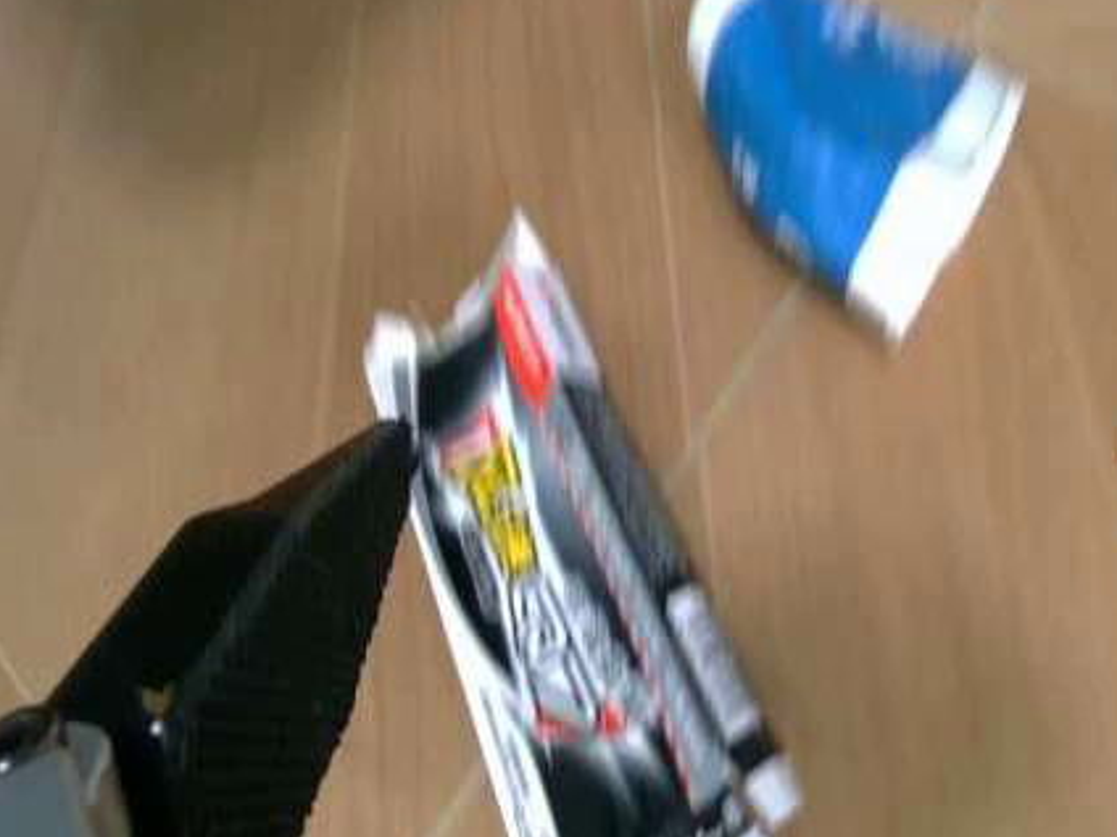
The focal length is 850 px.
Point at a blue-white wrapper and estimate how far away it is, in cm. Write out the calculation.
Position in the image: (846, 122)
Opposite edges: (688, 62), (974, 220)
Apparent size = √((974 − 688)² + (220 − 62)²) = 327 px
Real size ≈ 11.8 cm
Distance = focal length × real size ÷ apparent size = 850 × 11.8 ÷ 327 = 30.7 cm
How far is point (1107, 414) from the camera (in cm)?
31.6
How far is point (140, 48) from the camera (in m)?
0.437
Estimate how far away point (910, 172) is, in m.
0.301
